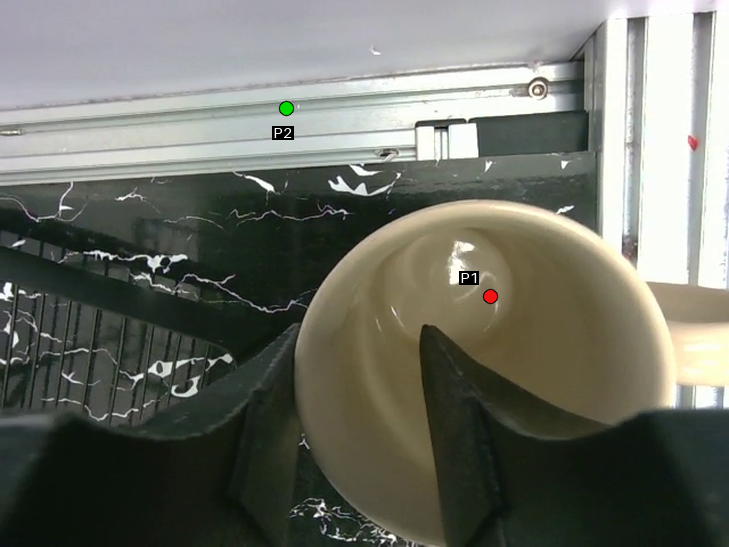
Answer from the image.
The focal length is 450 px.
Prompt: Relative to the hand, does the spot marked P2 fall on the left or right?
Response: left

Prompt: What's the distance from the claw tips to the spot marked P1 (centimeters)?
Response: 6.5 cm

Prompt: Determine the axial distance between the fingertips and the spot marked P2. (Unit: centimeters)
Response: 18.7 cm

